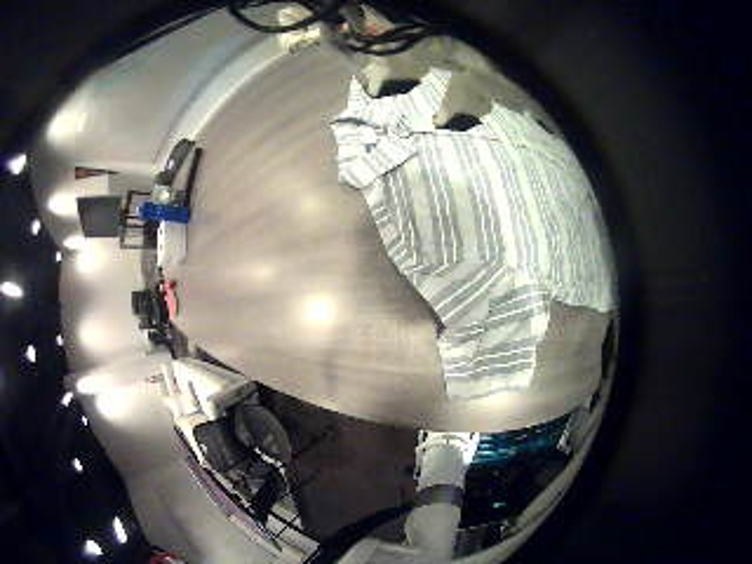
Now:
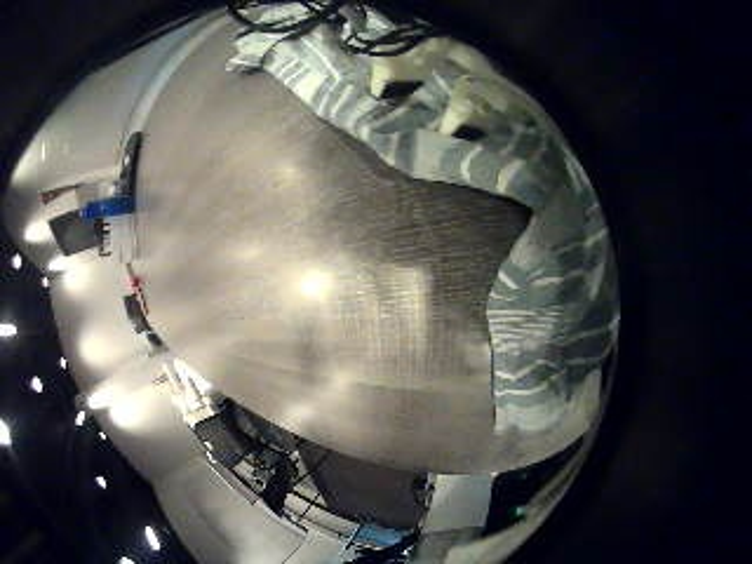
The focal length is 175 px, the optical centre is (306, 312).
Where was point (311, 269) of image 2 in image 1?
[372, 316]
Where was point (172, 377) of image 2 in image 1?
[168, 378]
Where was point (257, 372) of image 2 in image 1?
[320, 367]
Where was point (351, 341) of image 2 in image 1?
[384, 348]
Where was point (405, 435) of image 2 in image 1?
[405, 398]
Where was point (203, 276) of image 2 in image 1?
[292, 304]
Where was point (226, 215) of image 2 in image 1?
[325, 277]
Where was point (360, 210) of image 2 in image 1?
[396, 299]
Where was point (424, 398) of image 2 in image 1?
[413, 375]
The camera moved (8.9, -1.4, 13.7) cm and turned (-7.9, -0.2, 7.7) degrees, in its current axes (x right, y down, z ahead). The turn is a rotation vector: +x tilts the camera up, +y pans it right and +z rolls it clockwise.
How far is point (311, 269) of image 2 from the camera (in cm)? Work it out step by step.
Same point in image 1: (372, 316)
Lens distortion: small
Without the rotation = (372, 316) rotated by (7.9, 0.2, -7.7) degrees = (372, 283)
Disparity in x = 372 − 311 = 61 px
Pixels from centre = 372 − 306 = 66 px
Depth = (focal length × move right − pixels from centre × move ahead) / disparity = (175 × 8.9 − 66 × 13.7) / 61 = (1557.5 − 904.2) / 61 = 653.3 / 61 = 10.7 cm
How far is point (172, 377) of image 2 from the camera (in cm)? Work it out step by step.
Same point in image 1: (168, 378)
Lens distortion: too large to triangulate
Depth ≈ 234.3 cm
